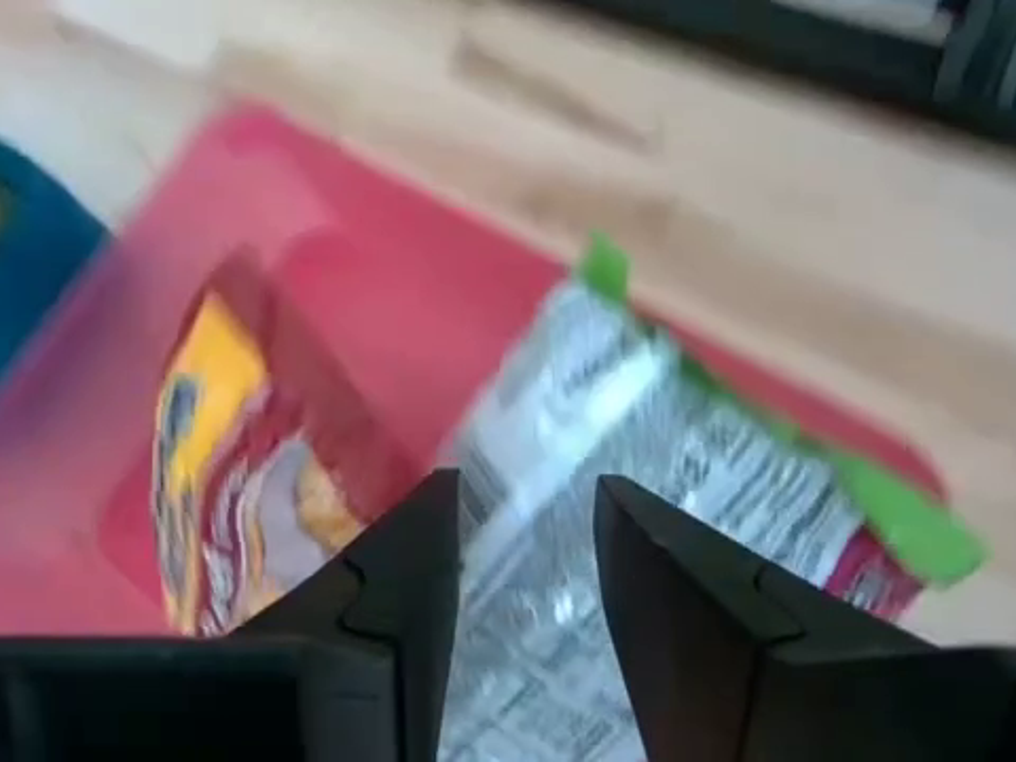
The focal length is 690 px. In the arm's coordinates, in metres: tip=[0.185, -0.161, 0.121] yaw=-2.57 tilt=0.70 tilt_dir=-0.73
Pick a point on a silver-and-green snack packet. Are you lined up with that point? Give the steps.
Silver-and-green snack packet: pixel (638, 458)
Where the gripper would land if lowered vertically: (562, 532)
Gap right in the picture ≈ 0.018 m
Gap up in the picture ≈ 0.015 m
Picture right, in the arm's axes = (cos(yaw), sin(yaw)) = (cos(-2.57), sin(-2.57)) = (-0.841, -0.541)
Picture up, in the arm's axes = (-sin(yaw), cos(yaw)) = (0.541, -0.841)
Move = gap right * picture right + gap up * picture up = 0.018 * (-0.841, -0.541) + 0.015 * (0.541, -0.841) = (-0.007, -0.022) m
New position = tip + move = (0.185, -0.161) + (-0.007, -0.022) = (0.178, -0.183) m
Length of the move = sqrt((-0.007)^2 + (-0.022)^2) = 0.023 m
Lined up (within 0.02 m)? 0.023 >= 0.02, so no
